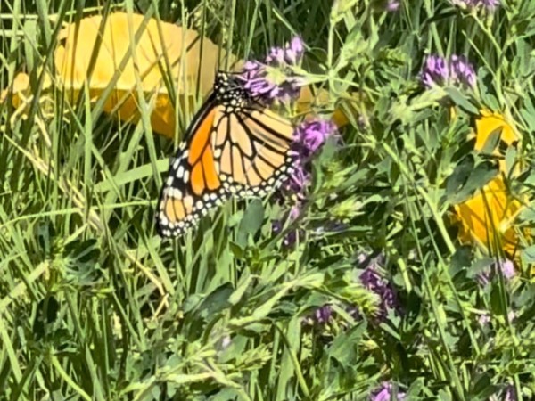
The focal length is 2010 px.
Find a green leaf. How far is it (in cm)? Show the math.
Location: (251, 222)
Opposite edges: (240, 246), (259, 200)
Size in the image = √((259 - 240)² + (246 - 200)²) = 50 px
True size ≈ 1.4 cm
Depth = focal length × true size / size in the image = 2010 × 1.4 / 50 = 56.3 cm
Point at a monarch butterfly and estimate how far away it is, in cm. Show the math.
Location: (224, 156)
Opposite edges: (160, 234), (265, 108)
Size in the image = √((265 - 160)² + (234 - 108)²) = 164 px
True size ≈ 5.9 cm
Depth = focal length × true size / size in the image = 2010 × 5.9 / 164 = 72.3 cm
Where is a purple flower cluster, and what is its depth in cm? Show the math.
Location: (301, 165)
Opposite edges: (283, 243), (316, 118)
Size in the image = √((316 - 283)² + (243 - 118)²) = 129 px
True size ≈ 3.9 cm
Depth = focal length × true size / size in the image = 2010 × 3.9 / 129 = 60.8 cm
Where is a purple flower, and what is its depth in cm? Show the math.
Location: (275, 73)
Opposite edges: (251, 95), (303, 45)
Size in the image = √((303 - 251)² + (95 - 45)²) = 72 px
True size ≈ 2.1 cm
Depth = focal length × true size / size in the image = 2010 × 2.1 / 72 = 58.6 cm
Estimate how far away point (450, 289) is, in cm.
58.6
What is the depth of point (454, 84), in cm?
61.6
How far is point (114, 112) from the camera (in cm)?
77.8
